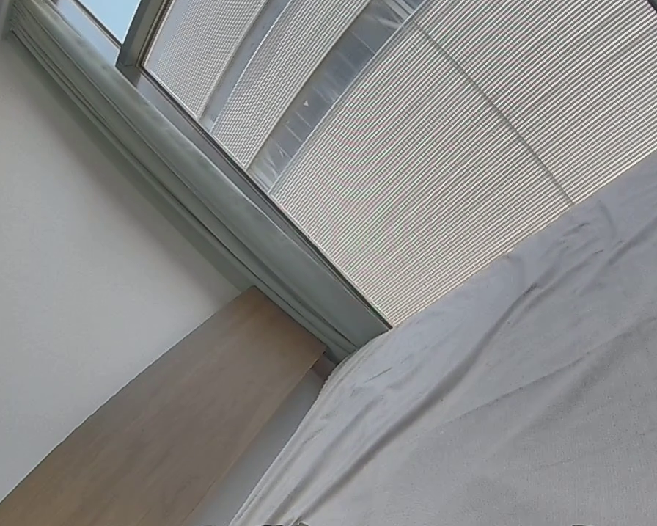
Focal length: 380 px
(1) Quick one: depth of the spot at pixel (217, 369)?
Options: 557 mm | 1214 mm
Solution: 1214 mm
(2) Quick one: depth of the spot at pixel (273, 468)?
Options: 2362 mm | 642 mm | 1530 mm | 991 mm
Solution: 991 mm
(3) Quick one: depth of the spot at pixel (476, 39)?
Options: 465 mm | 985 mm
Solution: 985 mm
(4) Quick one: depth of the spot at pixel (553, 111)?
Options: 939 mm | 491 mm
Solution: 939 mm
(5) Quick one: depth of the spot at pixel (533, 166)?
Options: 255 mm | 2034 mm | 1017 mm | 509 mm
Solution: 1017 mm
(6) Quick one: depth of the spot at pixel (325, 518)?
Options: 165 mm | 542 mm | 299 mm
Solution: 542 mm
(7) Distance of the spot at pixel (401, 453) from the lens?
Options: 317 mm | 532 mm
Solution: 532 mm
